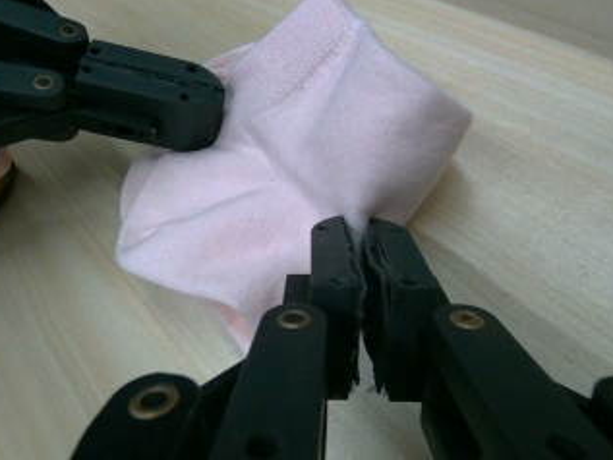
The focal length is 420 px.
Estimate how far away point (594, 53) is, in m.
0.119
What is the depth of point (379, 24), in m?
0.150
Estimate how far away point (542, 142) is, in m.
0.115
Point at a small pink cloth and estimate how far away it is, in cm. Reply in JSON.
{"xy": [337, 145], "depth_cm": 8.9}
